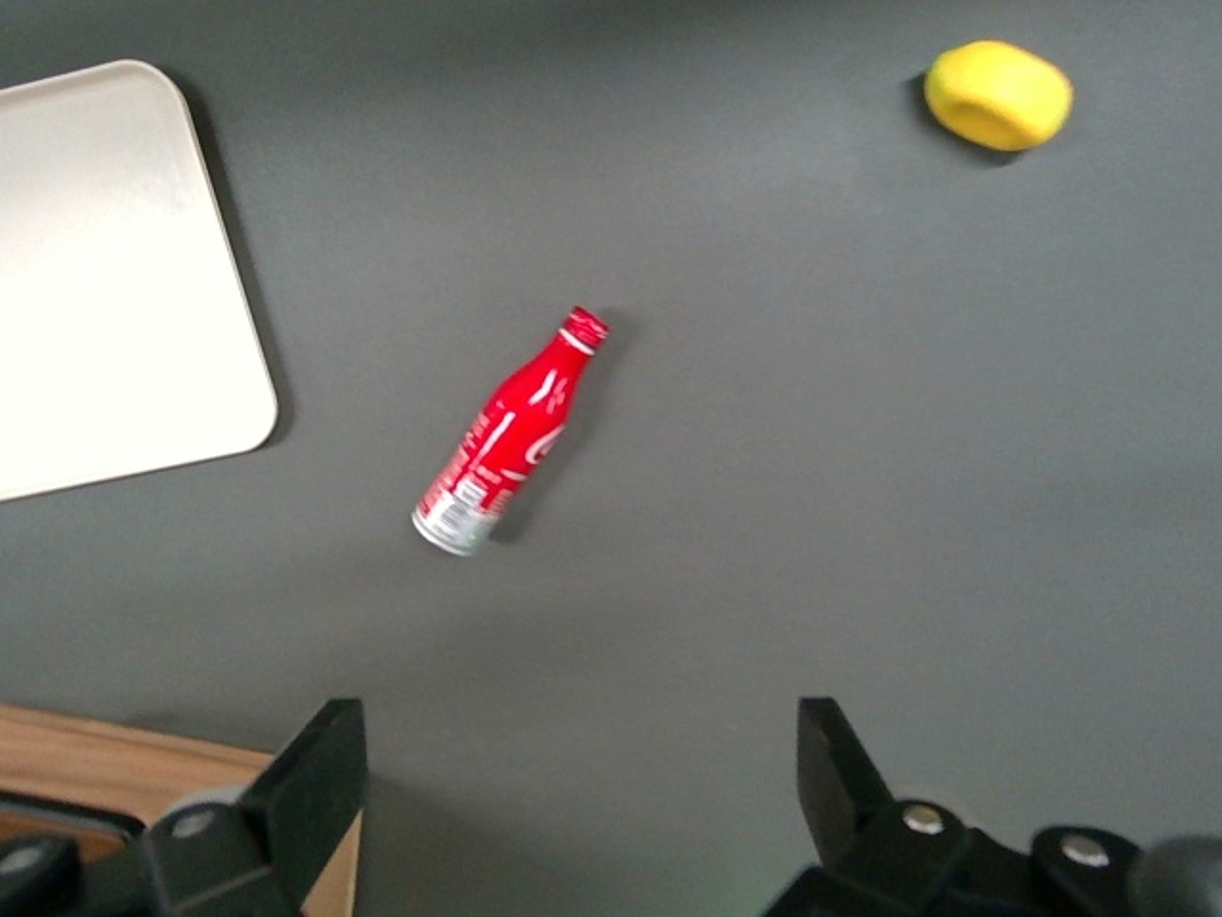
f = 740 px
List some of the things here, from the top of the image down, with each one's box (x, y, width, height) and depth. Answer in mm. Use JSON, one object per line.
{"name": "yellow lemon", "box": [924, 40, 149, 111], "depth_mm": 417}
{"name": "white tray", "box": [0, 61, 277, 440], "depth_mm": 517}
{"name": "red bottle", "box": [412, 308, 197, 248], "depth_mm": 471}

